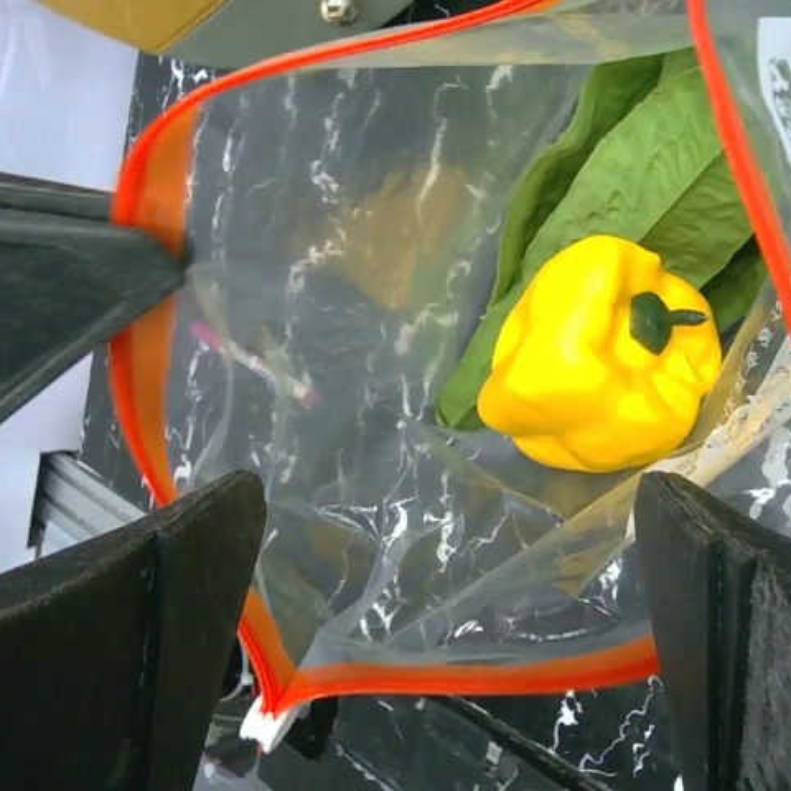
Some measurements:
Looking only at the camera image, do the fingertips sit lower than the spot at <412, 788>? no
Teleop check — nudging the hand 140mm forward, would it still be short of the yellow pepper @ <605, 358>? no
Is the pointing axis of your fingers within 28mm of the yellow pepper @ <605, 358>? no
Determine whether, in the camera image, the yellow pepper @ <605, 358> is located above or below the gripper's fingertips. above
